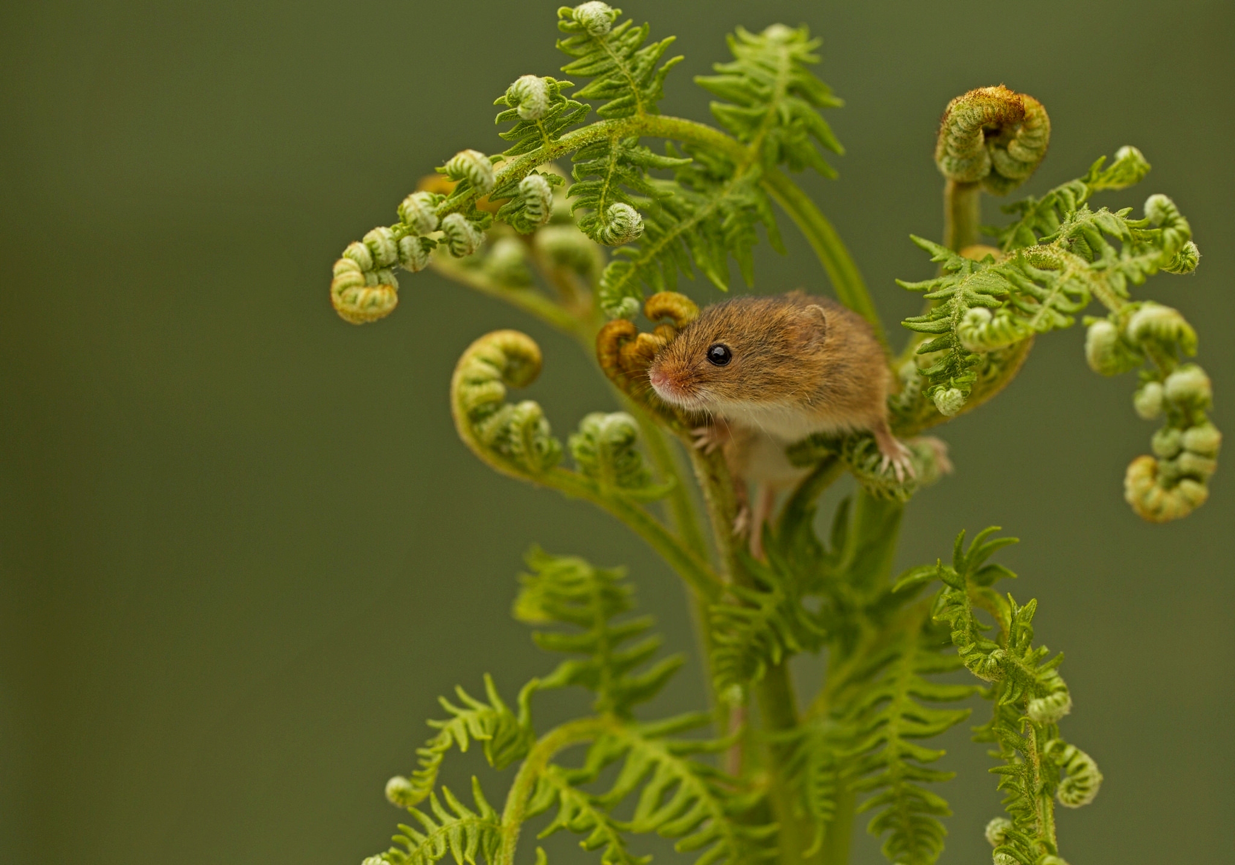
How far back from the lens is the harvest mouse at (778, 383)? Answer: Its depth is about 32.1 cm.
